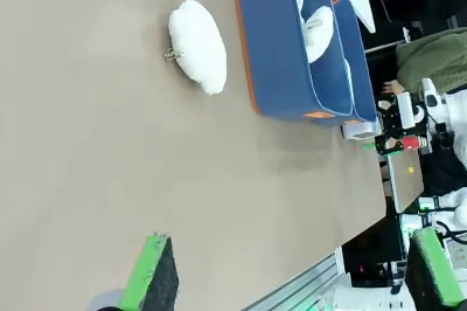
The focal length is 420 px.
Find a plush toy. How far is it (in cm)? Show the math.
Location: (199, 53)
Edge pixels: (182, 69), (216, 27)
Span in pixels = √((216 - 182)² + (69 - 27)²) = 54 px
Physical span ≈ 6.1 cm
Depth = focal length × physical span / span in pixels = 420 × 6.1 / 54 = 47.4 cm
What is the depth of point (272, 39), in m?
0.584
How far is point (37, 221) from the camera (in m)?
0.276
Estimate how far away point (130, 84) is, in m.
0.403
